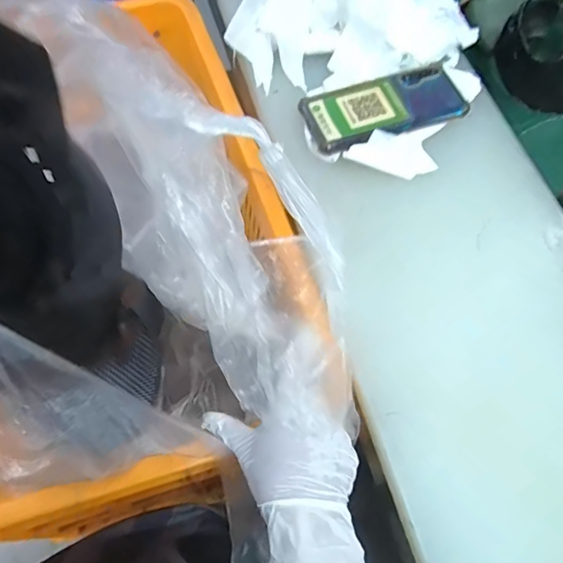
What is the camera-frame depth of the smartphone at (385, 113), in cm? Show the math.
Opposite edges: (308, 130), (458, 89)
Actual size across the view ≈ 16.0 cm
Size in pixels = √((458 - 308)² + (130 - 89)²) = 156 px
Focal length ≈ 450 px
Distance from the camera = focal length · actual size / size in pixels = 450 · 16.0 / 156 = 46.2 cm
